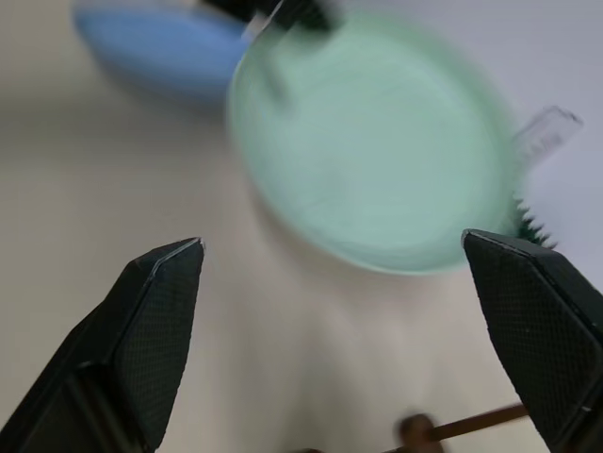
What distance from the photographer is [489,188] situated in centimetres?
25.4

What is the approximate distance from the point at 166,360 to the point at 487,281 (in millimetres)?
75

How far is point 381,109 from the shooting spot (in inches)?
10.38

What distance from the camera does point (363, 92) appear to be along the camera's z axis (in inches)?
10.38

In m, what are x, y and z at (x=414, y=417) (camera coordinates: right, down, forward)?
(0.083, 0.134, 0.259)

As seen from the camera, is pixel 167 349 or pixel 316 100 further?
pixel 316 100

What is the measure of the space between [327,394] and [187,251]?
0.645ft

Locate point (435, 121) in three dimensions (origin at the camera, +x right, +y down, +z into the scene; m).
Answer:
(0.101, -0.076, 0.269)

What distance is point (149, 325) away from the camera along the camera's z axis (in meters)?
0.067

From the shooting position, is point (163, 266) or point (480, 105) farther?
point (480, 105)

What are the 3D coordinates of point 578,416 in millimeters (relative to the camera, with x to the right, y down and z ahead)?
(48, 32, 62)

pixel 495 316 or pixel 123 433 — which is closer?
pixel 123 433

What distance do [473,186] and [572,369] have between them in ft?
0.697

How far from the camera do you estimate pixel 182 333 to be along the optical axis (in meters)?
0.083

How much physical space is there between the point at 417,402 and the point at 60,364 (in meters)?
0.278

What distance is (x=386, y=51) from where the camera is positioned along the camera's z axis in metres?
0.269

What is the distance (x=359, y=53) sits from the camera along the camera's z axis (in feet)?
0.866

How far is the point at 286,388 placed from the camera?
23.6cm

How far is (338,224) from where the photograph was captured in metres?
0.244

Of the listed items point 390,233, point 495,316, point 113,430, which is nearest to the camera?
point 113,430

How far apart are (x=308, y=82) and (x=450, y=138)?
109 millimetres

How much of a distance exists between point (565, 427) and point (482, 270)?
3.7 centimetres

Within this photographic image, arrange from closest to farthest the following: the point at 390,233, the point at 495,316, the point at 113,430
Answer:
the point at 113,430 → the point at 495,316 → the point at 390,233
